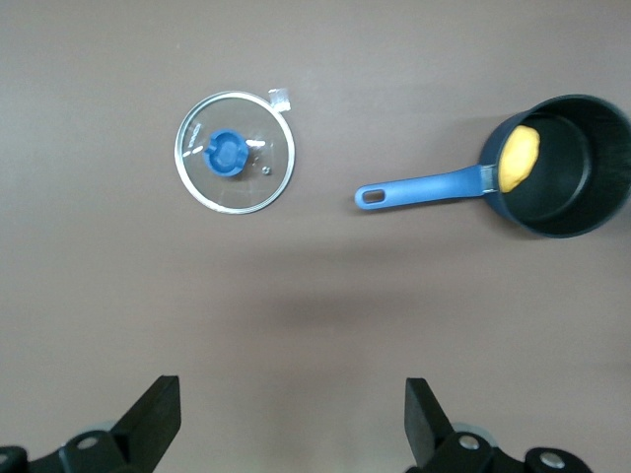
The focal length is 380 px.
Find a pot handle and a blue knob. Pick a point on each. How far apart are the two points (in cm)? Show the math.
Pot handle: at (471, 181), depth ≈ 46.3 cm
Blue knob: at (227, 152), depth ≈ 50.1 cm
Difference in the image plane ≈ 30.9 cm
Depth difference = 50.1 - 46.3 = 3.8 cm
Total distance = √(difference in the image plane² + depth difference²) = √(30.9² + 3.8²) = 31.1 cm
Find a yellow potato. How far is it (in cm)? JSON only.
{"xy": [520, 153], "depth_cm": 48.4}
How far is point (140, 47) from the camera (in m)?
0.530
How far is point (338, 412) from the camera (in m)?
0.621
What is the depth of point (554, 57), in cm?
50.8
